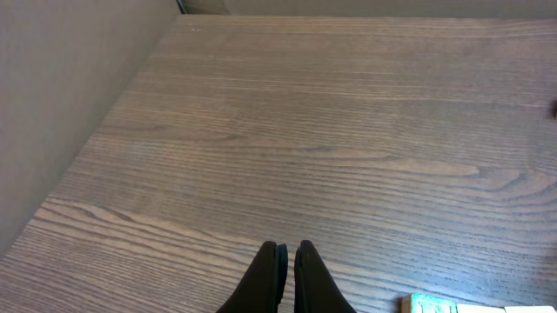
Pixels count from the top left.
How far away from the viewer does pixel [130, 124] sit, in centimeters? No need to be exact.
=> Estimated at 39 centimeters.
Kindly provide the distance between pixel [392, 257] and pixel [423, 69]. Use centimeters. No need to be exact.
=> Around 25 centimeters.
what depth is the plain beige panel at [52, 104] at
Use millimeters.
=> 352 millimeters, roughly.
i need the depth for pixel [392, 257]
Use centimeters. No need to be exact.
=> Maybe 25 centimeters.
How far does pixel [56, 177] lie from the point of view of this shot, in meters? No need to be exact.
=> Somewhere near 0.36 meters.
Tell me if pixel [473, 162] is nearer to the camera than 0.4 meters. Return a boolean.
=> True
